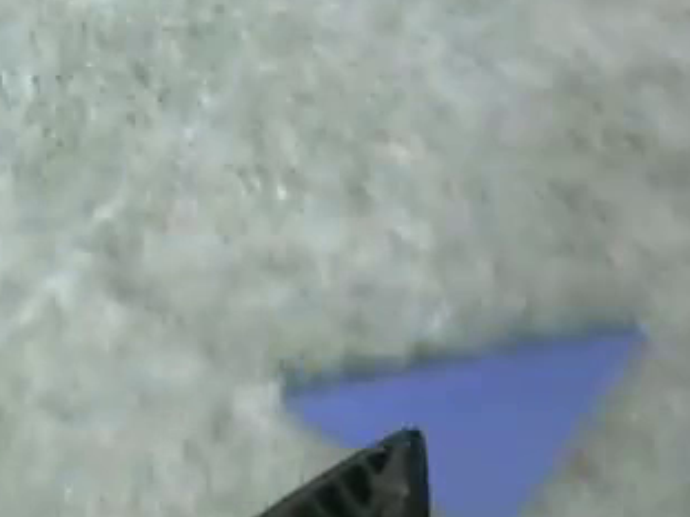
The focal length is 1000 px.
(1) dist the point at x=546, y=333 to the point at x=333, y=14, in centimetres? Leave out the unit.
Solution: 7
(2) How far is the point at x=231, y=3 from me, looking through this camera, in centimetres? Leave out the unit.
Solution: 18
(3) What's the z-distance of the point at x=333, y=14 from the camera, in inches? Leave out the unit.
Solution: 7
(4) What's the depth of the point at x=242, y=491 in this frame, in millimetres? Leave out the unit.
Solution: 192
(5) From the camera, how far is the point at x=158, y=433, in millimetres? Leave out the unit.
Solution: 189
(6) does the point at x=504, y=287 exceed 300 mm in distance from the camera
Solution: no
